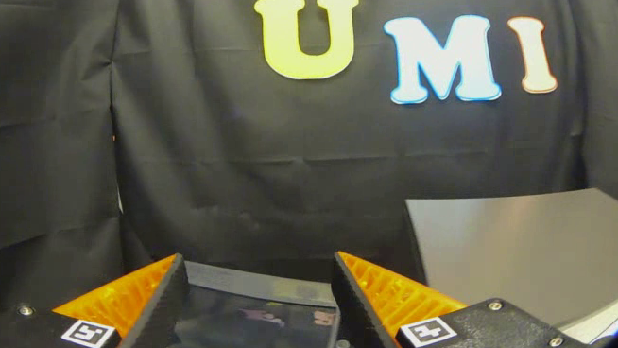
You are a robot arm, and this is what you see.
Let me know whether the spot at pixel (42, 148) is farther from the camera than 100 cm. Answer: No
Where along the depth axis is the spot at pixel (317, 191), counting from the camera? Answer: 96.1 cm
What's the distance to the spot at pixel (333, 219) from the camera position? Answer: 97.5 cm
